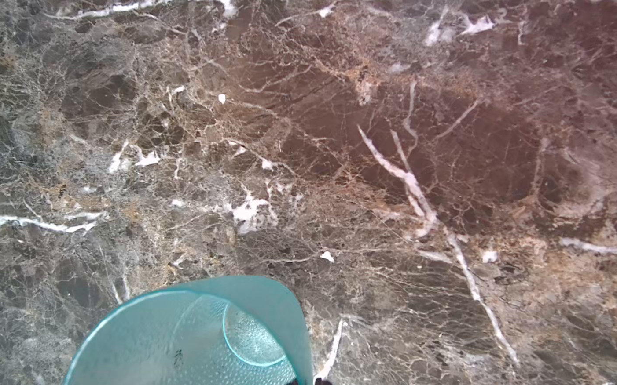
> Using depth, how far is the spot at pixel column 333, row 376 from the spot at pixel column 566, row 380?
roughly 14 cm
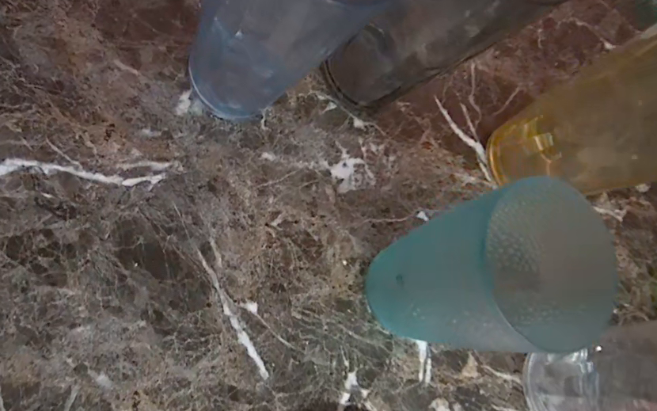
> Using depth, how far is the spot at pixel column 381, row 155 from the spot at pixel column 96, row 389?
roughly 24 cm
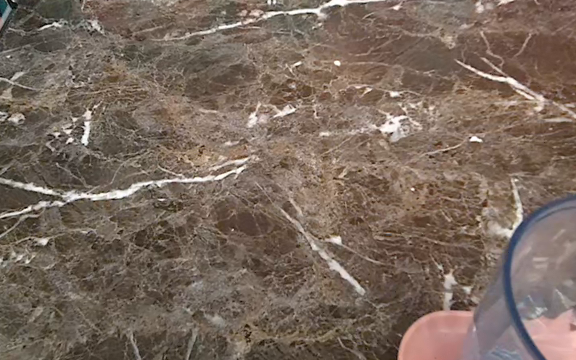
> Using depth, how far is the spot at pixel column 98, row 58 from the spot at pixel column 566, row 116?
roughly 42 cm
